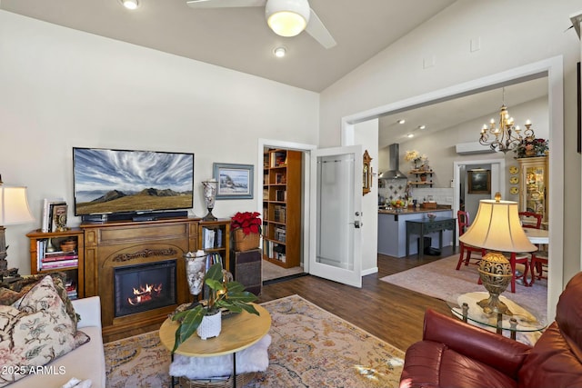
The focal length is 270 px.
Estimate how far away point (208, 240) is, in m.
3.307
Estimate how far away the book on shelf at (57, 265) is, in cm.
248.0
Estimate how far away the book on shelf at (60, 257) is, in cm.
248.4
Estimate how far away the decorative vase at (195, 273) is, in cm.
212.1
